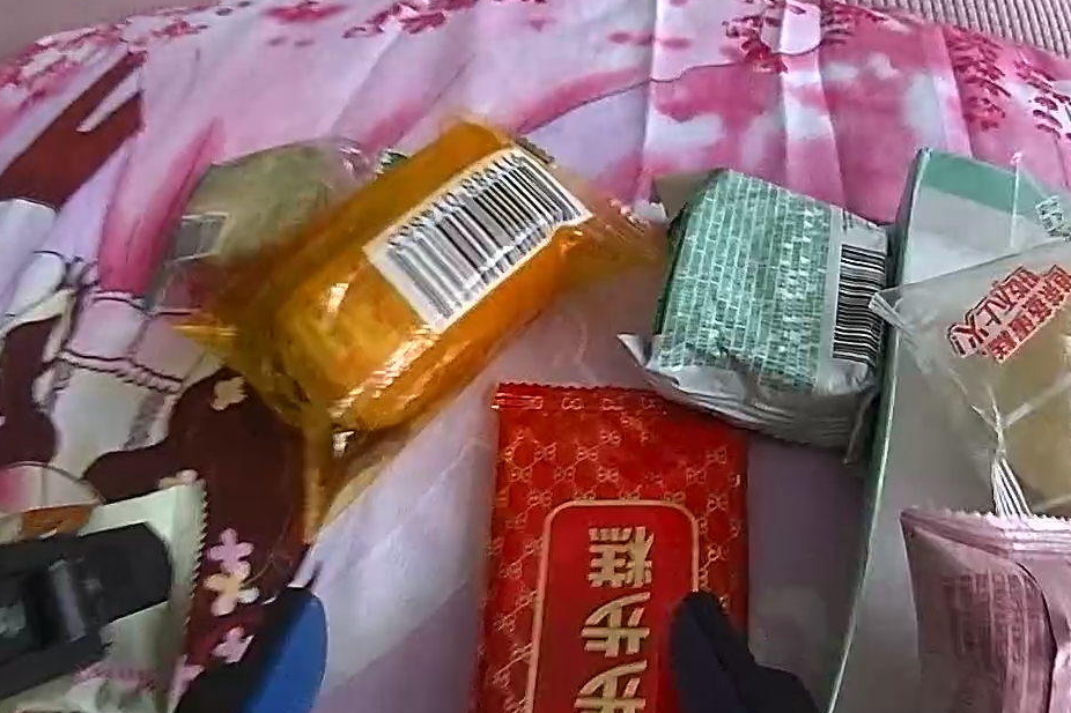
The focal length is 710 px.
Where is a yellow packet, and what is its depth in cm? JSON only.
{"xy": [371, 316], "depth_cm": 14.6}
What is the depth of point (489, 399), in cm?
17.6
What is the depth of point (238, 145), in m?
0.241
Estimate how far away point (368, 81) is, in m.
0.252
